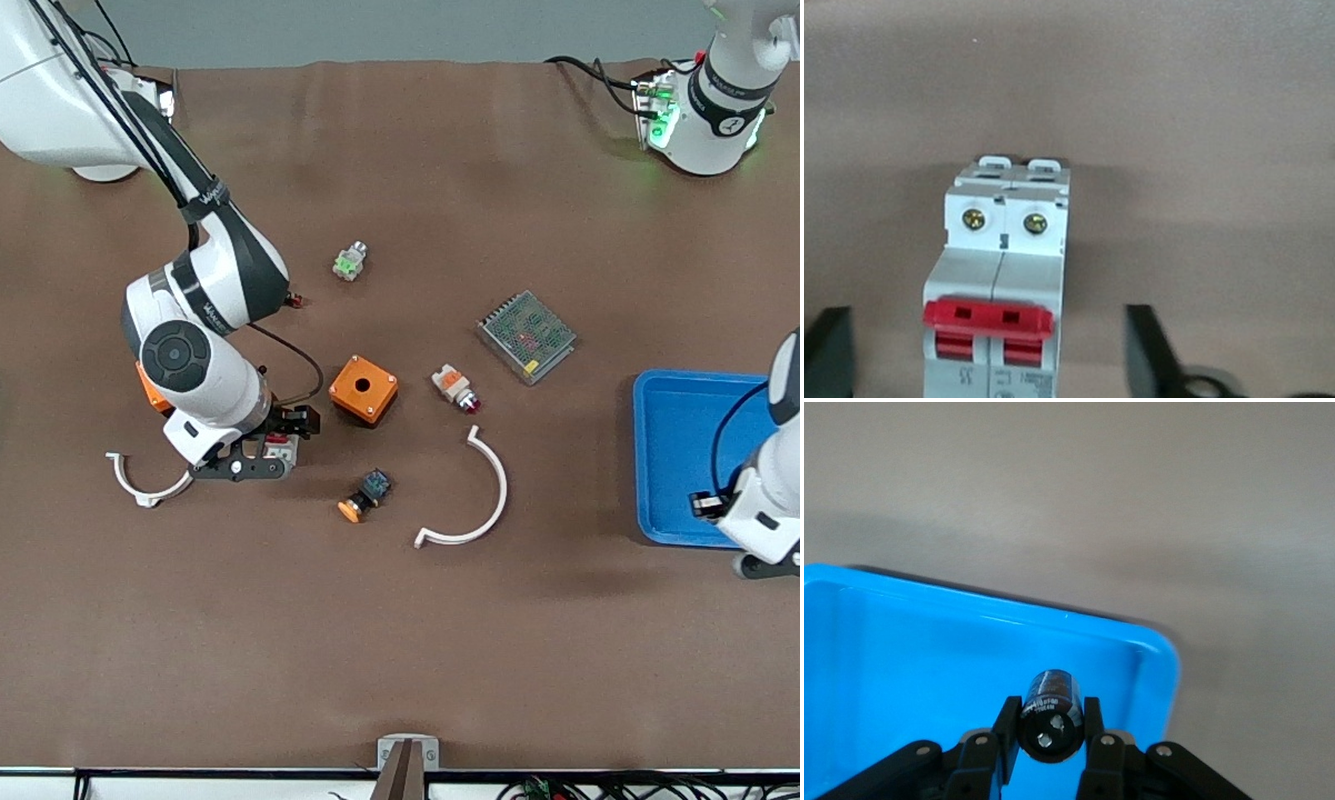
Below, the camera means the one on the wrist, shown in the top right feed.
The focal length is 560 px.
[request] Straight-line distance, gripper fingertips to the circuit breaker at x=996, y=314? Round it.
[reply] Around 0.03 m, I'd say.
